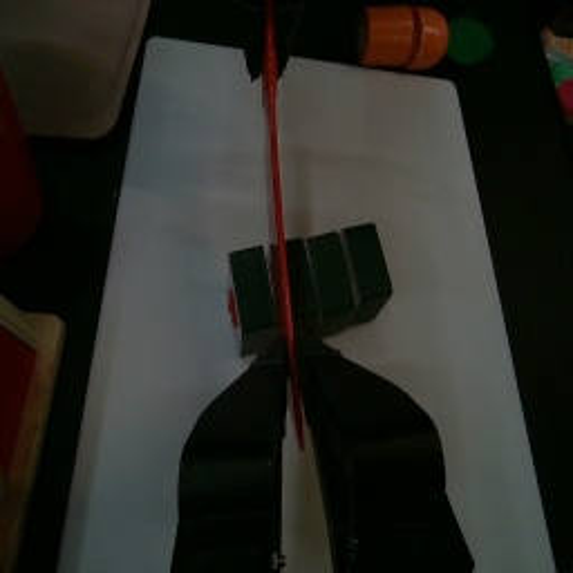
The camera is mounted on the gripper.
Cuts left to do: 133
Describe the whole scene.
In a dimly lit view from above, dark gripper fingers reach over a white board on a dark surface. A thin red blade-like object runs down the middle, over a dark green block split into four slices. An orange rounded object and a green one lie beyond the top edge of the board, with other items partly visible at the sides.
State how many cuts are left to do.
133 cuts
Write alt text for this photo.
A gripper over a white board with a thin red blade-like object above a sliced dark green block.
If I'm looking through this camera, how far away is the orange toy located at (406, 32) in mm? No need to be exact. Answer in JSON.
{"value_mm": 247}
Compute the depth of pixel (482, 113) in camera coordinates. (in mm) No need to be exact. Answer in JSON.
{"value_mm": 267}
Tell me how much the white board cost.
Can't tell from the photo.
Determine the distance from pixel (211, 381) to the orange toy located at (406, 32). (in mm) No need to be exact. Answer in JSON.
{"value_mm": 225}
